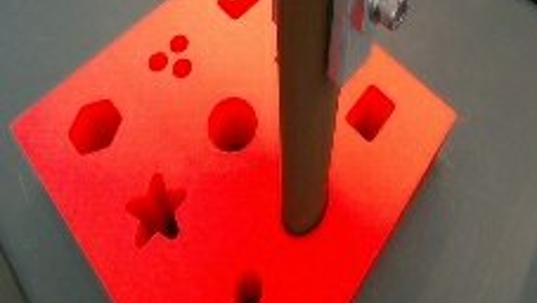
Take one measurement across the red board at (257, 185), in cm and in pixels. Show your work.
Physical span: about 22.0 cm
Opposite edges: (134, 29), (348, 301)
Span in pixels = sqrt((348 - 134)^2 + (301 - 29)^2) = 346 px
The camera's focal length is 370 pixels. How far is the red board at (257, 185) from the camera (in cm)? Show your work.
Distance from the camera = focal length * physical span / span in pixels = 370 * 22.0 / 346 = 23.5 cm
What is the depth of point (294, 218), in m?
0.21
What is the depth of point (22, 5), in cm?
37.6
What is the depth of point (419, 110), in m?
0.27
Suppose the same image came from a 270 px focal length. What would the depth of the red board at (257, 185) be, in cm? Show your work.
Distance from the camera = focal length * physical span / span in pixels = 270 * 22.0 / 346 = 17.2 cm
